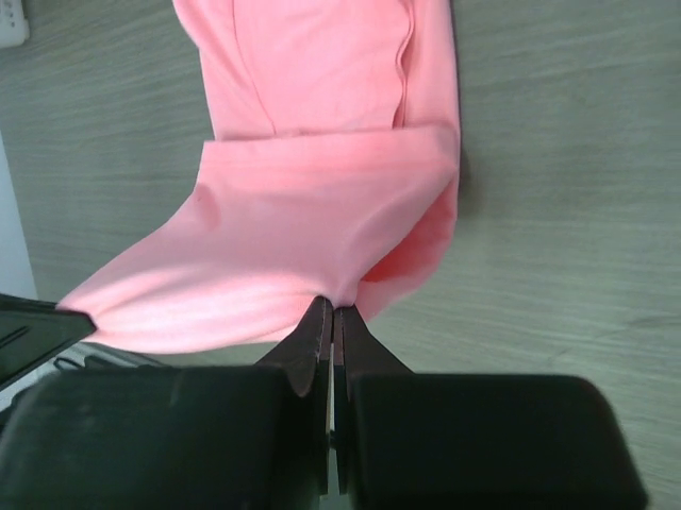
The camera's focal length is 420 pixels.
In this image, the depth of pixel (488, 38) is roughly 240 millimeters.
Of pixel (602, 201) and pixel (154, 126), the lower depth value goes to pixel (602, 201).
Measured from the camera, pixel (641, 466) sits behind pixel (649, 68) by 43 millimeters.
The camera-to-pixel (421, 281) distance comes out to 244 millimeters.
